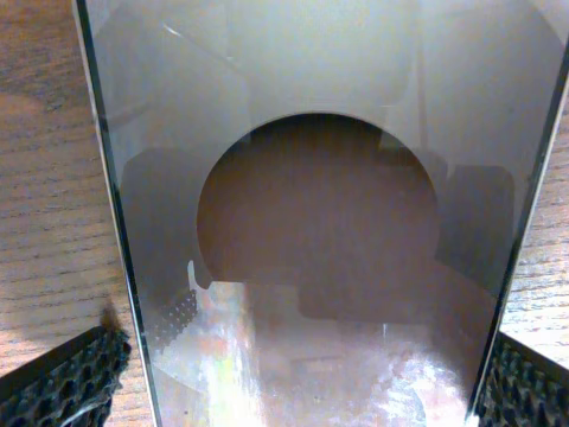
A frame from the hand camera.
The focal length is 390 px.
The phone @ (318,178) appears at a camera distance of 3.1 in.
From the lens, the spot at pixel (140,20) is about 2.7 in away.
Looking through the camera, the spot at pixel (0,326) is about 3.8 in away.
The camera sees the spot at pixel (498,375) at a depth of 3.5 in.
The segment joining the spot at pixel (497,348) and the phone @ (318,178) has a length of 2.3 in.
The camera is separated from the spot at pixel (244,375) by 3.9 in.
